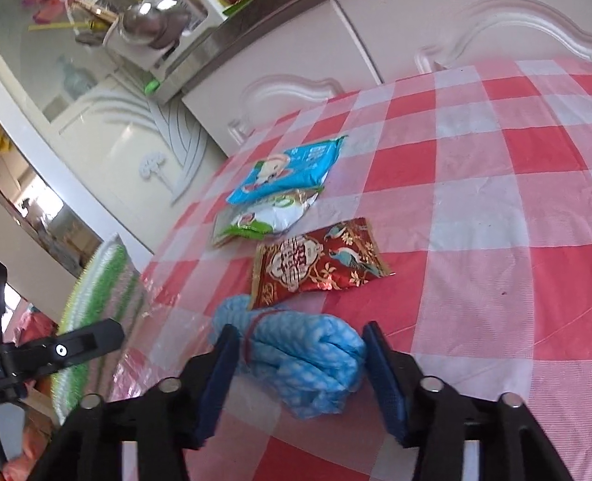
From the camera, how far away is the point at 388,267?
5.82 inches

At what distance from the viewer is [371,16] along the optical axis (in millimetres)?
274

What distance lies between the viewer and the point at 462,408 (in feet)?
0.194

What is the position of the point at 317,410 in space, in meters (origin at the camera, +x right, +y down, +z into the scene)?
(0.008, 0.066, 0.096)

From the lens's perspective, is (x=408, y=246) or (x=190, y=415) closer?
(x=190, y=415)

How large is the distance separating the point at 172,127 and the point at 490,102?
64.3cm

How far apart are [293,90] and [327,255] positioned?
36.9 cm

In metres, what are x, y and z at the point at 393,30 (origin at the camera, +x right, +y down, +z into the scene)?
(0.123, -0.273, 0.278)

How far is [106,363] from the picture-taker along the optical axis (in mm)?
143

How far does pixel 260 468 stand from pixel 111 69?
2.498 ft

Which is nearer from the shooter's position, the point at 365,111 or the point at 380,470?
the point at 380,470

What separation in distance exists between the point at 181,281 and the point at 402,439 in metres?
0.265

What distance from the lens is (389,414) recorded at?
0.071 meters

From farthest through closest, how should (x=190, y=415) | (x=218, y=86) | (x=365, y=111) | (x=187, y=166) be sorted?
(x=187, y=166), (x=218, y=86), (x=365, y=111), (x=190, y=415)

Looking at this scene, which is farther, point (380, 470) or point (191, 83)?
point (191, 83)

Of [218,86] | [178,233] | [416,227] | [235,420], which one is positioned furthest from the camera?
[218,86]

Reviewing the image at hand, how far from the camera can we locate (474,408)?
60mm

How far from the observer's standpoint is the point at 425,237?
0.147m

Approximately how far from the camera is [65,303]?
5.791 ft

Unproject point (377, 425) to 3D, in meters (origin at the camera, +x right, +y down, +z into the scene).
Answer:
(0.034, 0.076, 0.096)

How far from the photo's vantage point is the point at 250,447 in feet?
0.385

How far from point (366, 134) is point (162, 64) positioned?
46.5 cm

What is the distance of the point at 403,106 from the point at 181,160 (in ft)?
1.764
